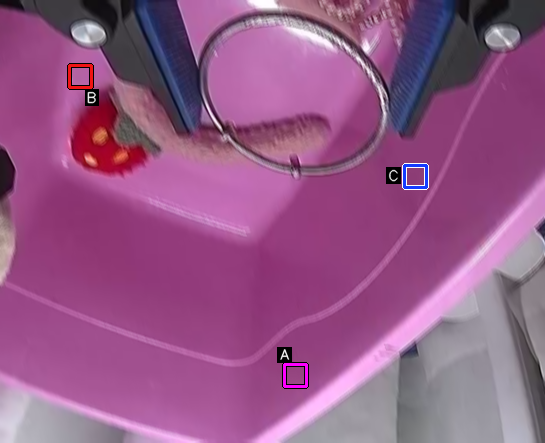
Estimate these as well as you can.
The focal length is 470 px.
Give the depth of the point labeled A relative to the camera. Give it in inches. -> roughly 10.3 inches
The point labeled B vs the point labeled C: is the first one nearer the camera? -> no
